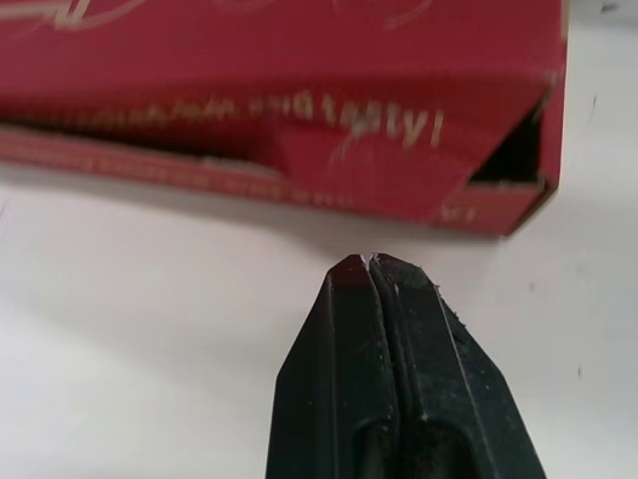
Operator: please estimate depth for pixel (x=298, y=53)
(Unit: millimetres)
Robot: 114
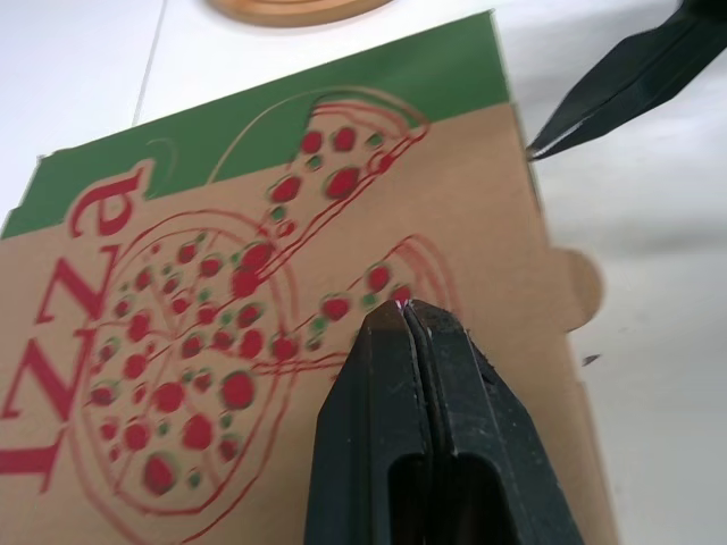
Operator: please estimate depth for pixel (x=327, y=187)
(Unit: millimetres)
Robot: 136
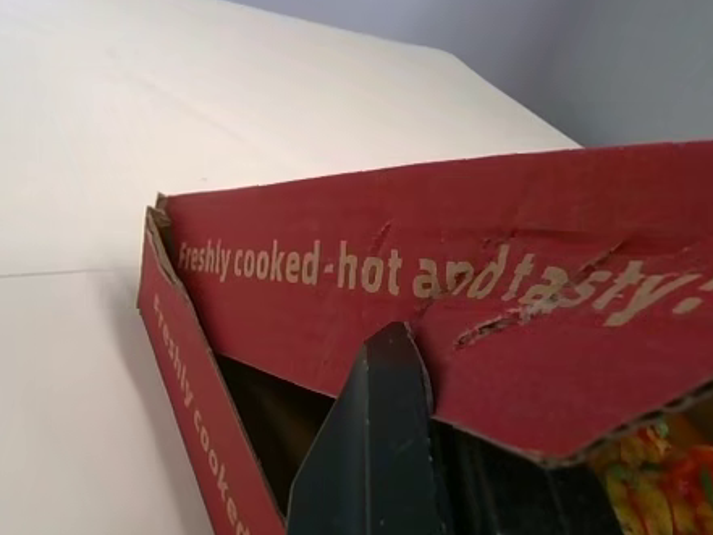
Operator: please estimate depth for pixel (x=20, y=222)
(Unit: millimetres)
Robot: 239
